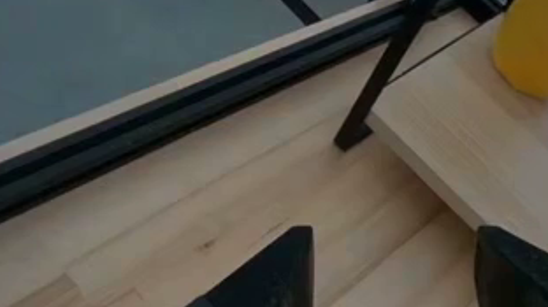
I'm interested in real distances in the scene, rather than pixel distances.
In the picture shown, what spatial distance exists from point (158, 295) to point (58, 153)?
3.46 inches

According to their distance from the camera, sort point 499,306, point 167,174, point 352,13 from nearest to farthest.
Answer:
point 499,306 < point 167,174 < point 352,13

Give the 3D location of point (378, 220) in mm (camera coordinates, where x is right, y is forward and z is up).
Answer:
(66, 352, -42)

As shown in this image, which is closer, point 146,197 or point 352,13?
point 146,197

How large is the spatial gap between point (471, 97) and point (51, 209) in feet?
0.88

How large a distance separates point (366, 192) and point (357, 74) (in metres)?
0.11

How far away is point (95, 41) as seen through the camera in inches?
59.18

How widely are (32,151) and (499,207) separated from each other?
0.26 m

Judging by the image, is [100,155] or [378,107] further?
[378,107]

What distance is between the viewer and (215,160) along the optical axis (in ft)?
1.14

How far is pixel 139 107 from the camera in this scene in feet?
1.08

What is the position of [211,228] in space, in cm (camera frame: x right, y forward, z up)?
(-3.3, 32.0, -4.2)

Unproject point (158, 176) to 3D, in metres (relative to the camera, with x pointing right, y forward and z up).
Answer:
(-0.063, 0.331, -0.013)

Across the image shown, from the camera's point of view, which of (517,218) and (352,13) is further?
(352,13)

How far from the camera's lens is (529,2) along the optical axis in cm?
35.0

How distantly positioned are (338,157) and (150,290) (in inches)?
5.81

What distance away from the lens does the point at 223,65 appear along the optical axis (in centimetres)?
38.1

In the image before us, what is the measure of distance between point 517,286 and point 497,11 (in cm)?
49.1

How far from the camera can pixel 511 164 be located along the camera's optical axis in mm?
353

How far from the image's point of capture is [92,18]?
5.075 ft

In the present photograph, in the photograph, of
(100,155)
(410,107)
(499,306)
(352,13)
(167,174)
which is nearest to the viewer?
(499,306)

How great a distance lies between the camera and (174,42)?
157.8 cm

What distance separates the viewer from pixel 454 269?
34.5cm
